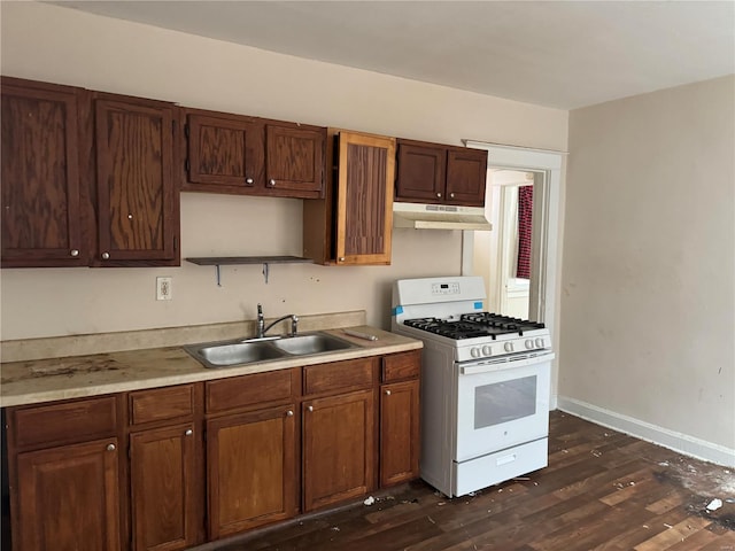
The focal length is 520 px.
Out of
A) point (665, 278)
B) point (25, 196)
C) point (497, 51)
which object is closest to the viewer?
point (25, 196)

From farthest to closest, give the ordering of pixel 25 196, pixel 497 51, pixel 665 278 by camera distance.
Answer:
1. pixel 665 278
2. pixel 497 51
3. pixel 25 196

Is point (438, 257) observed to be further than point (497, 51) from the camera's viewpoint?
Yes

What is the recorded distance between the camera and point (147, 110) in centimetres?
236

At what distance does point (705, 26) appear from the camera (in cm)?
252

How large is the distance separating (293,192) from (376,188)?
19.8 inches

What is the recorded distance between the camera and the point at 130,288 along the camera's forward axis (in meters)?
2.69

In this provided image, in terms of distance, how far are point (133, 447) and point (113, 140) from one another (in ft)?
4.33

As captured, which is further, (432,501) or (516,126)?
(516,126)

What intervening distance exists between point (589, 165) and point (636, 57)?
4.17ft

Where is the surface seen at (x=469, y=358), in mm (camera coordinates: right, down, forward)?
(573, 469, 2953)

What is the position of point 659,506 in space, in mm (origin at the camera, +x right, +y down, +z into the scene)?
(1637, 1296, 2936)

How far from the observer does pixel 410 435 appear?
9.95 ft

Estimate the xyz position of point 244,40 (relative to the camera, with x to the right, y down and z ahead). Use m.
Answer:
(-0.67, -1.27, 2.83)

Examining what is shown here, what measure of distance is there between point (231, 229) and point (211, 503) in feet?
4.63

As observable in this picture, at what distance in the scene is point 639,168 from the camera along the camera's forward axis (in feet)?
12.6

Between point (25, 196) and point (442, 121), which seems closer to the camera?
point (25, 196)

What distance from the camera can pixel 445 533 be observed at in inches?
105

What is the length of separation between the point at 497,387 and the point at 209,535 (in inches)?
68.2

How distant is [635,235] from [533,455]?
180 cm

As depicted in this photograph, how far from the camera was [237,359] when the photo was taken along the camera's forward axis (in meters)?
2.87

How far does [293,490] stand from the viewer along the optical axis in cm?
262

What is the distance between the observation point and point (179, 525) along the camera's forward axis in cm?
232
